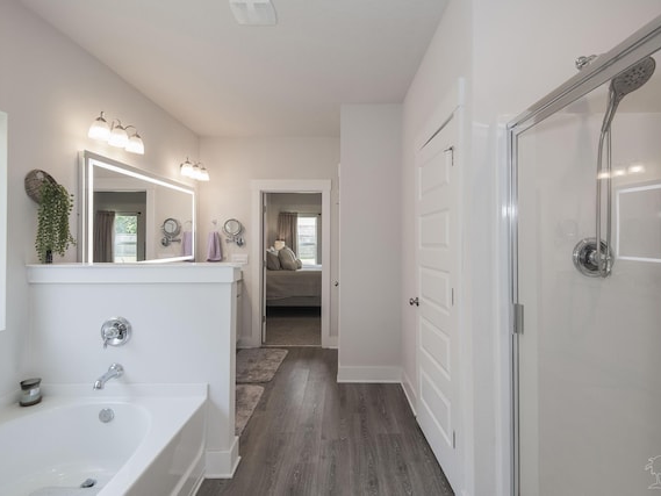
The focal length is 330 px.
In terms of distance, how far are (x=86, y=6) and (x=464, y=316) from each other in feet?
8.73

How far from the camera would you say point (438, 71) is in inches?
79.0

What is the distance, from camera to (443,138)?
1.89 m

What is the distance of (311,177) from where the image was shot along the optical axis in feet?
13.8

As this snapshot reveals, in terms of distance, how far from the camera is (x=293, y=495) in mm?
1711

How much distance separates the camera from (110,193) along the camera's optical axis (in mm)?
2624

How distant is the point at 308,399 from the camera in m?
2.79

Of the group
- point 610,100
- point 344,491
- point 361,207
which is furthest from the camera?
point 361,207

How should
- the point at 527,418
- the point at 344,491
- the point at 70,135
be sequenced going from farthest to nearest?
the point at 70,135
the point at 344,491
the point at 527,418

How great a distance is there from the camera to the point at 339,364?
3.18 m

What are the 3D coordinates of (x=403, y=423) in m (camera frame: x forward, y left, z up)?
(2.40, -0.54, -1.28)

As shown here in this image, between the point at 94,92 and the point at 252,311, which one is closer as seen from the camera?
the point at 94,92

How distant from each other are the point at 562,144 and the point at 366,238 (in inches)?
78.1

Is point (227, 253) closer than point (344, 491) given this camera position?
No

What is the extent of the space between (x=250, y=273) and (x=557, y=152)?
11.5 feet

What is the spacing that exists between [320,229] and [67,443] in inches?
274

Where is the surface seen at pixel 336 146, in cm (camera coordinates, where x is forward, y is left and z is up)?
(421, -8, 128)

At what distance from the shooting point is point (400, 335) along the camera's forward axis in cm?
316

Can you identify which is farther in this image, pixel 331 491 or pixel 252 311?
pixel 252 311

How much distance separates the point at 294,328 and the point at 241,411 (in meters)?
2.57

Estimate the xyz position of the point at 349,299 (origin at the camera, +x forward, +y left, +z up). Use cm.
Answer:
(319, -18, -49)

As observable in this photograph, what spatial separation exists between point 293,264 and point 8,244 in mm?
5129

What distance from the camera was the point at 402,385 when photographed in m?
3.04
